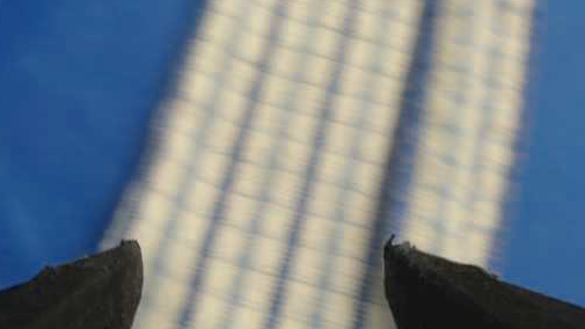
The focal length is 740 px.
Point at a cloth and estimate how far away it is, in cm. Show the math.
Position in the image: (339, 114)
Endpoints: (151, 146), (499, 234)
Apparent size = √((499 - 151)² + (234 - 146)²) = 359 px
Real size ≈ 13.0 cm
Distance from the camera = focal length · real size / apparent size = 740 · 13.0 / 359 = 26.8 cm
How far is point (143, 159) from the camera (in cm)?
26.6
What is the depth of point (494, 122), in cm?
28.5
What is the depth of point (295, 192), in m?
0.265
